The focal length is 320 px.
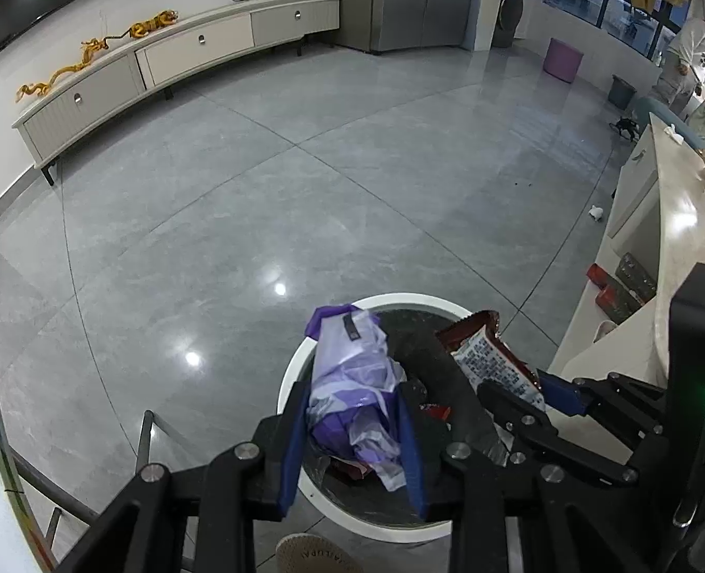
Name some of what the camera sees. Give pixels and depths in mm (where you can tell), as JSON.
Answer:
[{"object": "round white-rimmed trash bin", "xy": [289, 373], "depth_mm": 287}, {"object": "crumpled purple plastic bag", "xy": [351, 373], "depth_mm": 107}, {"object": "white counter", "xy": [678, 249]}, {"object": "wrapper", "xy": [491, 358], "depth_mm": 166}]

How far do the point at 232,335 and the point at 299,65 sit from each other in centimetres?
153.2

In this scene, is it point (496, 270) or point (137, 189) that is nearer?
point (496, 270)

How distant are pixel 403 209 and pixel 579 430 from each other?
2.105 feet

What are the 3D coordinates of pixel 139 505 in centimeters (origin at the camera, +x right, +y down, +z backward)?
(-4.7, 4.7, -4.6)

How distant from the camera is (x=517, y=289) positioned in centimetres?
66.8

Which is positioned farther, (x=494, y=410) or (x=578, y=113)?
(x=578, y=113)

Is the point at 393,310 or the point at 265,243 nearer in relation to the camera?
the point at 393,310

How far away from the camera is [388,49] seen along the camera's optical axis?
150.7 cm

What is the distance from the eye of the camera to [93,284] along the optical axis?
644 mm

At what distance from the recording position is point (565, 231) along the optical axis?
791mm

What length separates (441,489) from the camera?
0.196 ft

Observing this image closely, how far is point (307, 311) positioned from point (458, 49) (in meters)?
2.400

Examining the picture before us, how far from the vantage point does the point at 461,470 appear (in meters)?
0.062

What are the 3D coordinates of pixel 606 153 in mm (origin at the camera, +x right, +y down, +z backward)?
(1325, -728, -1168)

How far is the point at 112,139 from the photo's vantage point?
108.1 cm

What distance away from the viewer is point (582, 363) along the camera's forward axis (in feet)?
1.214

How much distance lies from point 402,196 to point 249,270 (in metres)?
0.431
